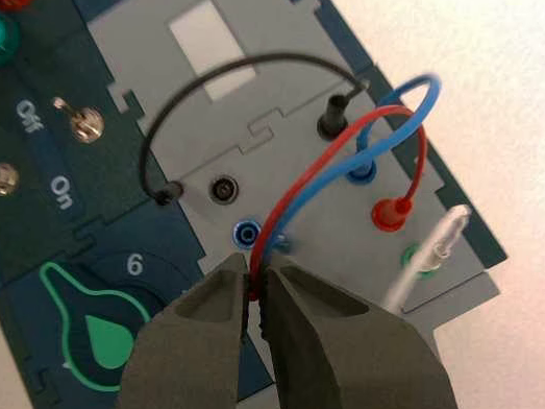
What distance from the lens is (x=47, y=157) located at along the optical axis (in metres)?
0.210

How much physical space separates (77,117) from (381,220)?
14.7cm

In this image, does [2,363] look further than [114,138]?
Yes

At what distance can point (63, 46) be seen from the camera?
0.706 feet

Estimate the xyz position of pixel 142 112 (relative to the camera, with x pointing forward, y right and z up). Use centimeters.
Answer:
(20.6, -6.3, 4.4)

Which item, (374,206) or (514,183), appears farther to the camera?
(514,183)

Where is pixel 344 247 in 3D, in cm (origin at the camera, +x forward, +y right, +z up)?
(19.0, 2.9, -1.8)

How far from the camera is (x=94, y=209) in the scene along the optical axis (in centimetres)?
20.4

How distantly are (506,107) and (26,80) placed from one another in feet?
0.887

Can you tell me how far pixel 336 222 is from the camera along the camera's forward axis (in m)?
0.191

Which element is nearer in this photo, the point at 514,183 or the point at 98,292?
the point at 98,292

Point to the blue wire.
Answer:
(412, 128)

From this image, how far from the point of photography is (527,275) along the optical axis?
0.262 m

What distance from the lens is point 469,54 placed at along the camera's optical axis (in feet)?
0.912

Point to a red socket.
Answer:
[391,215]

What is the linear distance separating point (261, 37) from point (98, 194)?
0.107 metres

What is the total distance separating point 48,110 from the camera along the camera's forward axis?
21.2cm

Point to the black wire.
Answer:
[237, 66]

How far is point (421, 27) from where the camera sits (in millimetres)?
283
